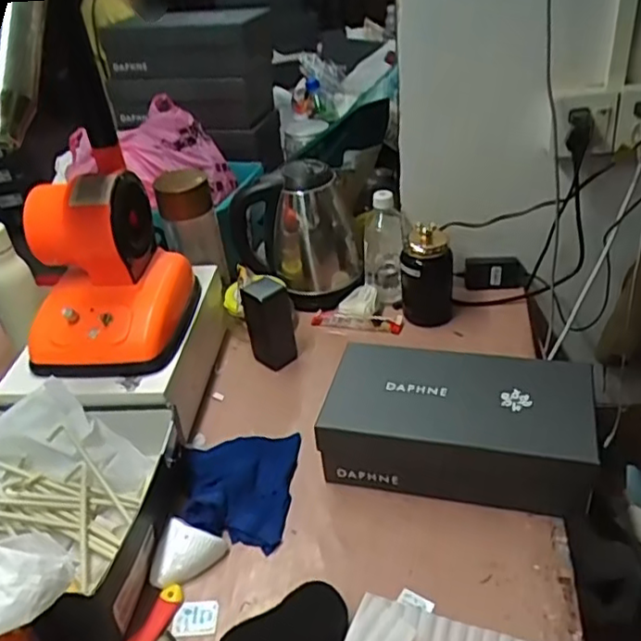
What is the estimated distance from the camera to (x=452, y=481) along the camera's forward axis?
0.721 meters

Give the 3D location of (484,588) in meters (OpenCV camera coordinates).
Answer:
(0.165, 0.269, 0.651)

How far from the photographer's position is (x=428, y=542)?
2.331ft

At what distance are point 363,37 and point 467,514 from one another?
3.650ft

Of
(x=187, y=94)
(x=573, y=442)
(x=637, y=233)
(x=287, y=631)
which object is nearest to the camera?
(x=287, y=631)

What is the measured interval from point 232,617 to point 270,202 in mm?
601

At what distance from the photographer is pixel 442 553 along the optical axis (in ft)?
2.295

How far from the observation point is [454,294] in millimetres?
1076

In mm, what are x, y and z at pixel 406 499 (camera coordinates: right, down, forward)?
(100, 209, 758)

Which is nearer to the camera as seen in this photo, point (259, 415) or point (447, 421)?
point (447, 421)

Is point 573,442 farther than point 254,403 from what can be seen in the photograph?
No

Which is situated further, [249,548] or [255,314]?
[255,314]

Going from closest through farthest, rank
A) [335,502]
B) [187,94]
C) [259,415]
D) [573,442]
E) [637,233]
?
[573,442] → [335,502] → [259,415] → [637,233] → [187,94]

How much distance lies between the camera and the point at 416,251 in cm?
94.0

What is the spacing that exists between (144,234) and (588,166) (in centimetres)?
61.6

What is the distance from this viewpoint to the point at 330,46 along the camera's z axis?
154.6 cm

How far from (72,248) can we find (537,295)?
70.8 centimetres

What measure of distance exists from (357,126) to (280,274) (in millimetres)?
262

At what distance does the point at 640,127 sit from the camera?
2.880ft

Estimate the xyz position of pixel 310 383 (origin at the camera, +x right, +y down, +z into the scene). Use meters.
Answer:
(-0.014, 0.090, 0.915)

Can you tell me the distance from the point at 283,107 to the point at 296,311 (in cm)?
63.0

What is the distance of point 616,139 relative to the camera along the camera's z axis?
0.926 m

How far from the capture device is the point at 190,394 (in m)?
0.866
